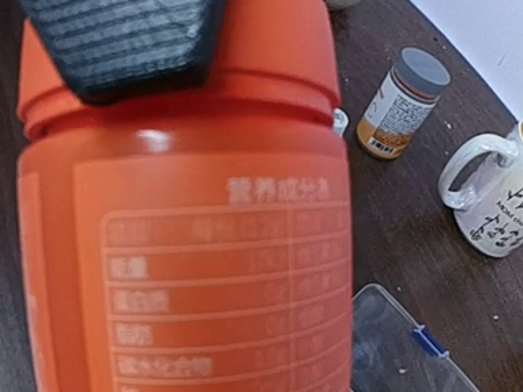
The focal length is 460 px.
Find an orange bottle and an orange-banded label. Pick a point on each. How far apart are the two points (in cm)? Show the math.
Orange bottle: at (184, 215), depth ≈ 5.0 cm
Orange-banded label: at (214, 256), depth ≈ 5.0 cm
Difference in the image plane ≈ 0.5 cm
Depth difference = 5.0 - 5.0 = 0.0 cm
Straight-line distance = sqrt(difference in the image plane^2 + depth difference^2) = sqrt(0.5^2 + 0.0^2) = 0.5 cm
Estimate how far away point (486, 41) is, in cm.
59.6
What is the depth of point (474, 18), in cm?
60.4
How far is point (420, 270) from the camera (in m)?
0.376
